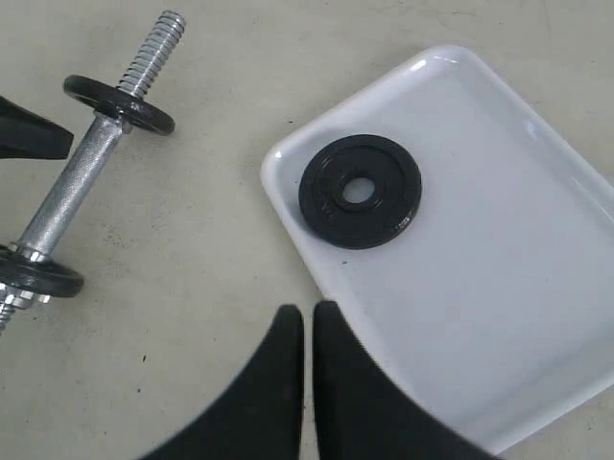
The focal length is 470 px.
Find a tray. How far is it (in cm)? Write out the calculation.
Position in the image: (499, 287)
Endpoints: (370, 86), (573, 407)
Span in the image = sqrt((573 - 370)^2 + (407 - 86)^2) = 380 px
Physical span: about 26.4 cm
Distance = focal length * physical span / span in the image = 470 * 26.4 / 380 = 32.7 cm
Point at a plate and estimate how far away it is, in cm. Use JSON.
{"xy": [395, 206], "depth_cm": 33.7}
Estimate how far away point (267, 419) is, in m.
0.070
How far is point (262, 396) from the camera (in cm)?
7.7
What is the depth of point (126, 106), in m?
0.359
